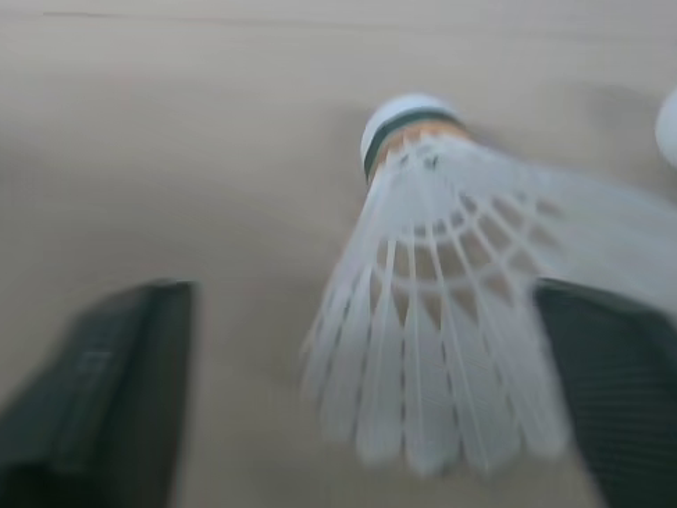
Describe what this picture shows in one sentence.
A white feathered shuttlecock with a green band near its rounded tip lies on a plain beige-grey surface, with dark gripper jaws on either side and another white object partly visible at the right edge.
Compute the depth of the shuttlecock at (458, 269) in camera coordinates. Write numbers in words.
Fourteen centimetres
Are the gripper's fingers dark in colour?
Yes, the gripper's fingers are dark.
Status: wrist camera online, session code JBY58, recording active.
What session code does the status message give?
JBY58
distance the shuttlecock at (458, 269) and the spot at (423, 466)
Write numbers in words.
Five centimetres
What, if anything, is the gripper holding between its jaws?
Nothing
